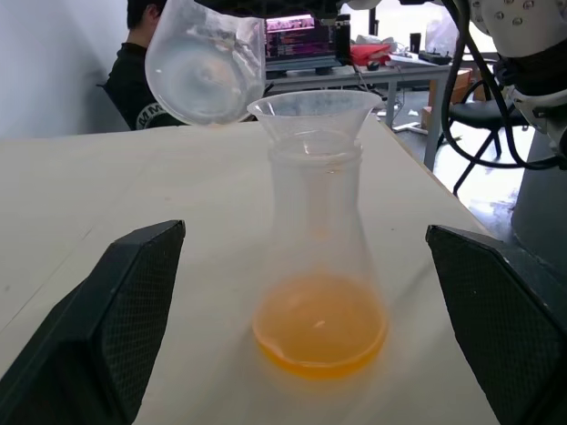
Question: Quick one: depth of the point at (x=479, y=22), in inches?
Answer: Estimated at 10.0in.

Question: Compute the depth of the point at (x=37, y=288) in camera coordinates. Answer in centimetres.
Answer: Estimated at 28.7cm.

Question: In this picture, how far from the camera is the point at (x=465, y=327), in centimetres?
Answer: Approximately 8.1cm.

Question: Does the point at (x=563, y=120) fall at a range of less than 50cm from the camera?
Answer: yes

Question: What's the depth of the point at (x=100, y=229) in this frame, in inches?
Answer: Somewhere near 14.4in.

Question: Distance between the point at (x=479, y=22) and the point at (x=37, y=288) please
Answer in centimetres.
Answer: They're about 39.5cm apart.

